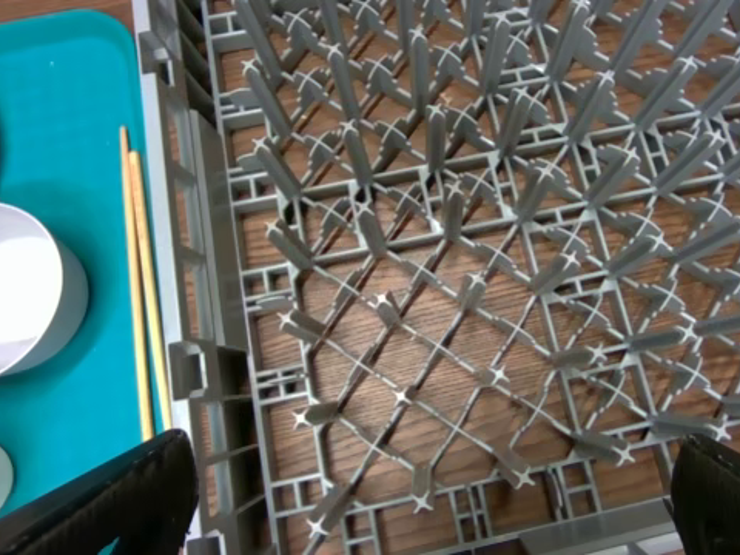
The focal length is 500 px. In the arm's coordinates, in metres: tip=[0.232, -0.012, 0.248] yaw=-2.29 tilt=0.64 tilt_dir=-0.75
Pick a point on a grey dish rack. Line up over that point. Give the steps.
Grey dish rack: pixel (529, 278)
Going straight down, the gripper lands at: (426, 404)
Gap right in the picture ≈ 0.072 m
Gap up in the picture ≈ 0.086 m
Picture right, in the arm's axes = (cos(yaw), sin(yaw)) = (cos(-2.29), sin(-2.29)) = (-0.659, -0.752)
Picture up, in the arm's axes = (-sin(yaw), cos(yaw)) = (0.752, -0.659)
Move = gap right × picture right + gap up × picture up = 0.072 × (-0.659, -0.752) + 0.086 × (0.752, -0.659) = (0.017, -0.111) m
Target = tip + move = (0.232, -0.012) + (0.017, -0.111) = (0.249, -0.123) m
Distance to move = √(0.017² + (-0.111)²) = 0.112 m
Lined up already (within 0.02 m)? 0.112 ≥ 0.02, so no
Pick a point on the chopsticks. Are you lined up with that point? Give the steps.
Chopsticks: pixel (136, 278)
Going straight down, the gripper lands at: (426, 404)
Gap right in the picture ≈ -0.210 m
Gap up in the picture ≈ 0.087 m
Picture right, in the arm's axes = (cos(yaw), sin(yaw)) = (cos(-2.29), sin(-2.29)) = (-0.659, -0.752)
Picture up, in the arm's axes = (-sin(yaw), cos(yaw)) = (0.752, -0.659)
Move = gap right × picture right + gap up × picture up = -0.210 × (-0.659, -0.752) + 0.087 × (0.752, -0.659) = (0.204, 0.101) m
Target = tip + move = (0.232, -0.012) + (0.204, 0.101) = (0.436, 0.089) m
Distance to move = √(0.204² + 0.101²) = 0.228 m
Lined up (within 0.02 m)? 0.228 ≥ 0.02, so no
